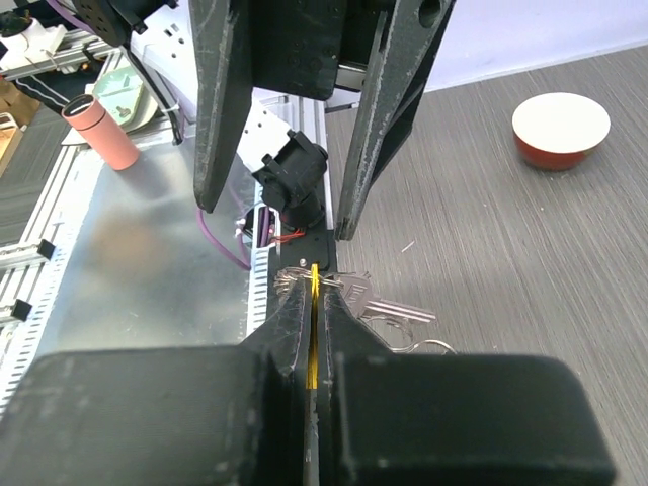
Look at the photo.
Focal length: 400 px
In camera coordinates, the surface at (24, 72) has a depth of 1.104 m.
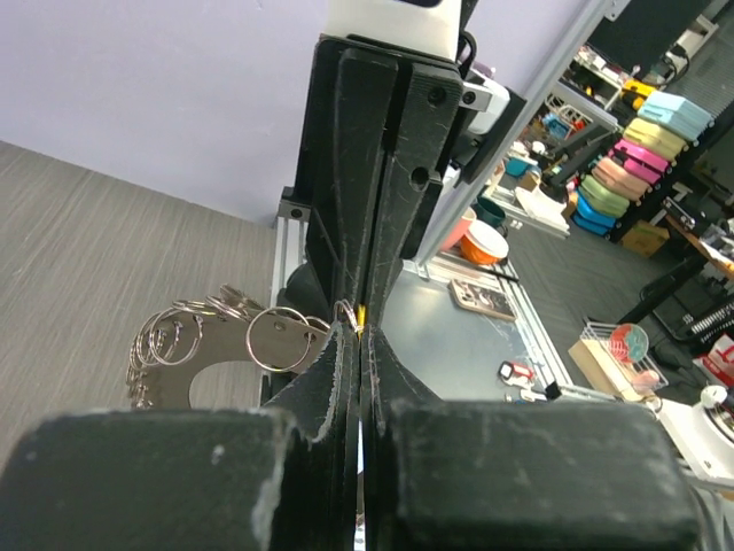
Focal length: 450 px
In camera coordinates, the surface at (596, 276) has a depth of 3.759 m.
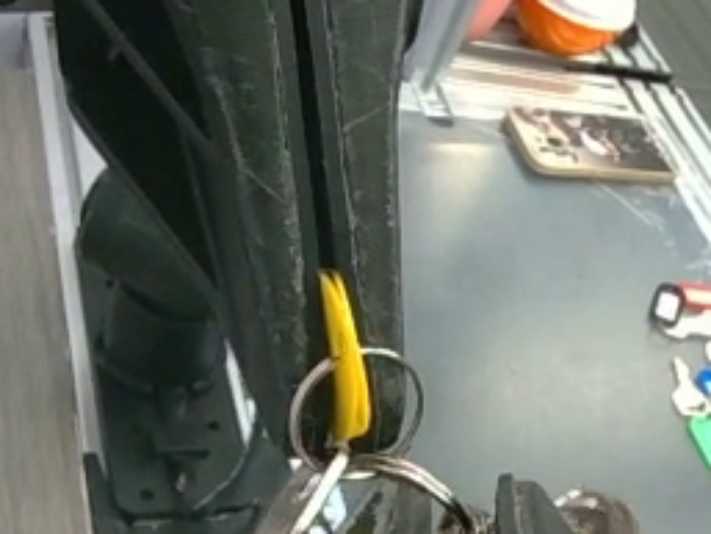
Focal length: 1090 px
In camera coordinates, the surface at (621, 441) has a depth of 0.670 m.
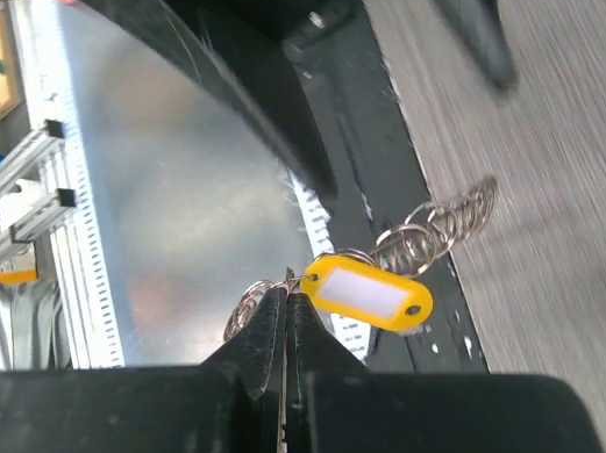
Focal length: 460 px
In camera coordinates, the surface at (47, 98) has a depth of 0.738 m.
